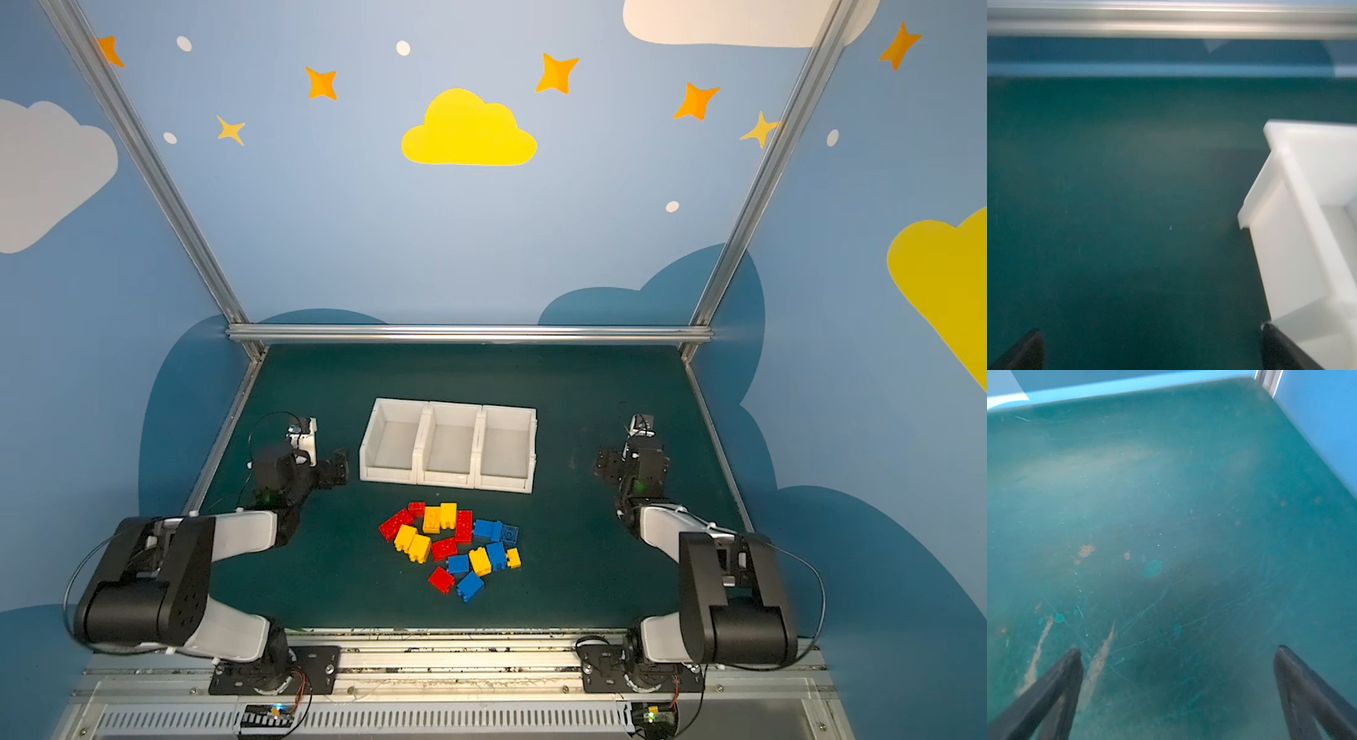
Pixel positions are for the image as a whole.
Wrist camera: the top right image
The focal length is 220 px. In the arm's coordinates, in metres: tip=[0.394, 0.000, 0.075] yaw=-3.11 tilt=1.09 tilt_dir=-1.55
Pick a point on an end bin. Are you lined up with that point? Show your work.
End bin: pixel (1314, 237)
Going straight down, the gripper lands at: (1148, 343)
Gap right in the picture: about 0.078 m
Gap up in the picture: about 0.032 m
Picture right, in the arm's axes = (cos(yaw), sin(yaw)) = (cos(-3.11), sin(-3.11)) = (-1.000, -0.032)
Picture up, in the arm's axes = (-sin(yaw), cos(yaw)) = (0.032, -1.000)
Move = gap right * picture right + gap up * picture up = 0.078 * (-1.000, -0.032) + 0.032 * (0.032, -1.000) = (-0.077, -0.034) m
New position = tip + move = (0.394, 0.000) + (-0.077, -0.034) = (0.317, -0.034) m
Distance to move = sqrt((-0.077)^2 + (-0.034)^2) = 0.084 m
Lined up (within 0.02 m)? 0.084 >= 0.02, so no
